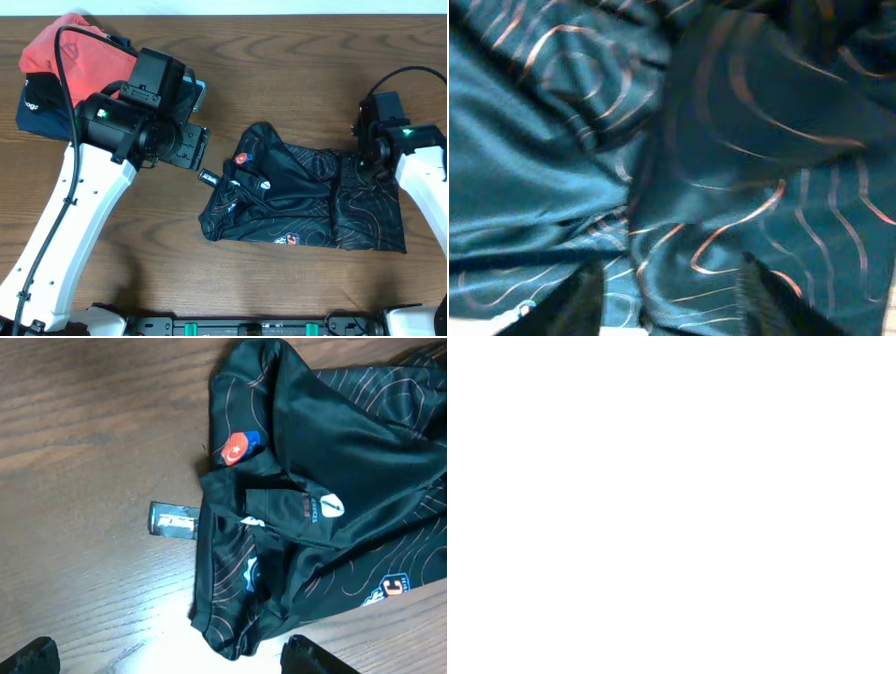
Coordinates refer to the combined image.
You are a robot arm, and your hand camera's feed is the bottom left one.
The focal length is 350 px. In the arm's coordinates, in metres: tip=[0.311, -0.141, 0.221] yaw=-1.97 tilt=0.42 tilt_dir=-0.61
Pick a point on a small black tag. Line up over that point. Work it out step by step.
Small black tag: at (173, 519)
Where the gripper would land: (146, 556)
Error right in the picture ≈ 0.025 m
Error up in the picture ≈ 0.034 m
Picture right, in the arm's axes = (cos(yaw), sin(yaw)) = (cos(-1.97), sin(-1.97)) = (-0.389, -0.921)
Picture up, in the arm's axes = (-sin(yaw), cos(yaw)) = (0.921, -0.389)
Move = error right × picture right + error up × picture up = 0.025 × (-0.389, -0.921) + 0.034 × (0.921, -0.389) = (0.022, -0.036) m
Target = tip + move = (0.311, -0.141) + (0.022, -0.036) = (0.333, -0.177) m
Length of the move = √(0.022² + (-0.036)²) = 0.042 m
Already lined up (within 0.02 m)? 0.042 ≥ 0.02, so no
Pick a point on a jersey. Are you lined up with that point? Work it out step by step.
Jersey: at (330, 498)
Where the gripper would land: (146, 556)
Error right in the picture ≈ 0.157 m
Error up in the picture ≈ 0.054 m
Picture right, in the arm's axes = (cos(yaw), sin(yaw)) = (cos(-1.97), sin(-1.97)) = (-0.389, -0.921)
Picture up, in the arm's axes = (-sin(yaw), cos(yaw)) = (0.921, -0.389)
Move = error right × picture right + error up × picture up = 0.157 × (-0.389, -0.921) + 0.054 × (0.921, -0.389) = (-0.011, -0.166) m
Target = tip + move = (0.311, -0.141) + (-0.011, -0.166) = (0.300, -0.307) m
Length of the move = √((-0.011)² + (-0.166)²) = 0.166 m
Lined up (within 0.02 m)? 0.166 ≥ 0.02, so no
